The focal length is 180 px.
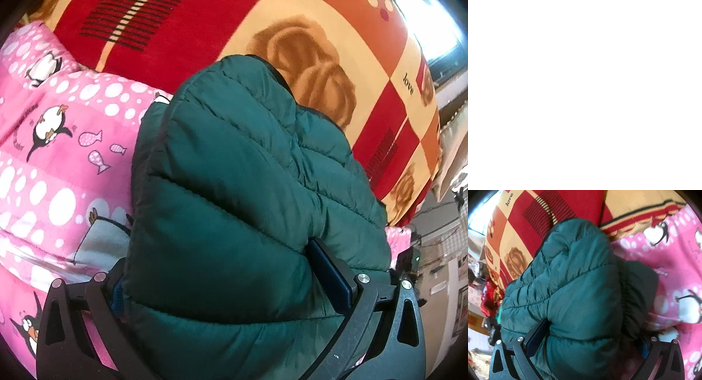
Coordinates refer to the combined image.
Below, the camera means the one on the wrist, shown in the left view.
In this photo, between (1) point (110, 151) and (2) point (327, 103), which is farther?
(2) point (327, 103)

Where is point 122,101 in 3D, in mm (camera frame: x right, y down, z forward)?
(-100, -83, 128)

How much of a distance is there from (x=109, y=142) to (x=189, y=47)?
0.141 metres

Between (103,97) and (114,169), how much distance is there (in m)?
0.079

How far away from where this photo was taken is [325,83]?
19.8cm

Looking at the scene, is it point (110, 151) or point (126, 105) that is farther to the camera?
point (126, 105)

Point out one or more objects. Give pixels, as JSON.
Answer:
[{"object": "pink penguin blanket", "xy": [58, 146]}, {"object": "green quilted jacket", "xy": [228, 181]}]

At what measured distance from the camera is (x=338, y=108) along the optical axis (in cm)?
22.1

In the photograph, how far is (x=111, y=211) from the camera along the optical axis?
9.1 centimetres

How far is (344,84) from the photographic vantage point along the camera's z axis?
200 mm

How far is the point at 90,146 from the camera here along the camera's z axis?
0.332 feet

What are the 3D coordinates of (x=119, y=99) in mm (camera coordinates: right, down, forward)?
(-104, -85, 126)

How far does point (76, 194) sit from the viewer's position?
3.16 inches

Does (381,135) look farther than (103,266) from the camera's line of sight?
Yes

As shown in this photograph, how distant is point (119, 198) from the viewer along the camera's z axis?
0.098 metres

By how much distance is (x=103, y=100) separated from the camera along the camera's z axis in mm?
116

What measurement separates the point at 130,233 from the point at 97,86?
0.145 m

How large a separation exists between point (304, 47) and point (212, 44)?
12.2 centimetres
